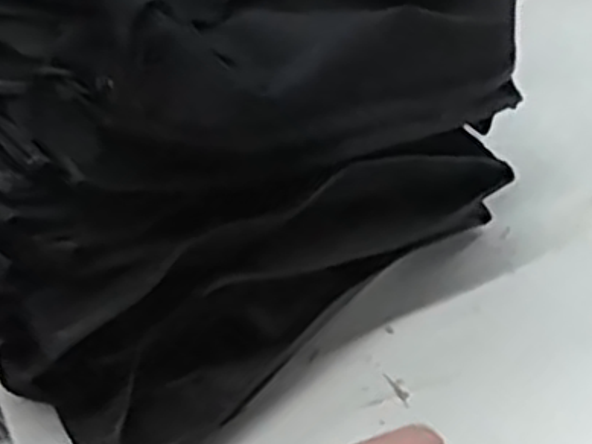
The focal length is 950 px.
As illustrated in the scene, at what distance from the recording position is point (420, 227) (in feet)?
1.503

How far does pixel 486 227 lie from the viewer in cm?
50.5

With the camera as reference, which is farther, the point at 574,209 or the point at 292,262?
the point at 574,209

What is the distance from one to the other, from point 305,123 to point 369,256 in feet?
0.256

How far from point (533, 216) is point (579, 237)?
0.086 ft

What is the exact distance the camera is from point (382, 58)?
43.0 centimetres

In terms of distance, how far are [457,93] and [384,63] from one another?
48 millimetres

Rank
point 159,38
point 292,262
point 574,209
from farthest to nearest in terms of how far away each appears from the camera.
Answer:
point 574,209, point 292,262, point 159,38

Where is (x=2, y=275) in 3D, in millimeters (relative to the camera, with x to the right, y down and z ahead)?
(-138, 25, 445)

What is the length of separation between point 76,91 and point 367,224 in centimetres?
15.1

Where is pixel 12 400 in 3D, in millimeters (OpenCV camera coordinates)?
(-136, 86, 458)

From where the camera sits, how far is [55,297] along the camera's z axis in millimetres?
434

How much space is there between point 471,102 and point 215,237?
0.144 metres

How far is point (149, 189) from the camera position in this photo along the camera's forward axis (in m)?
0.416

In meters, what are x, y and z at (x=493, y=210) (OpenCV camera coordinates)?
(0.106, -0.006, 0.511)

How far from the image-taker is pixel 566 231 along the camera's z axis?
0.501 meters

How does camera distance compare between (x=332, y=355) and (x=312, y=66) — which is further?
(x=332, y=355)

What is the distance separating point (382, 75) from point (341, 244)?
82 millimetres

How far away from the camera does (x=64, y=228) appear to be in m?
0.419

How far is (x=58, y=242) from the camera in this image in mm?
418

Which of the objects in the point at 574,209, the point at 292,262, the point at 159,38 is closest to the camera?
the point at 159,38

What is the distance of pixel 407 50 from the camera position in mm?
436

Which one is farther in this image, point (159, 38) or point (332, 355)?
point (332, 355)
